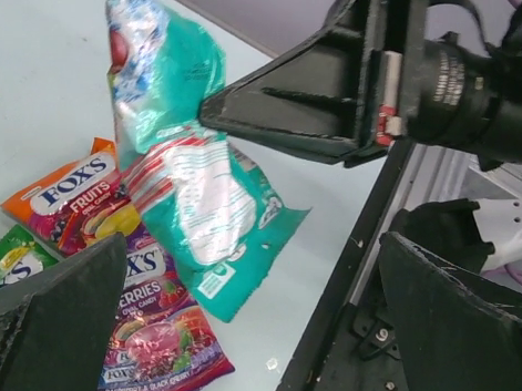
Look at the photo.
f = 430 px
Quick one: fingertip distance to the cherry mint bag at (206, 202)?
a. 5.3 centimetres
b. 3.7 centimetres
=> a
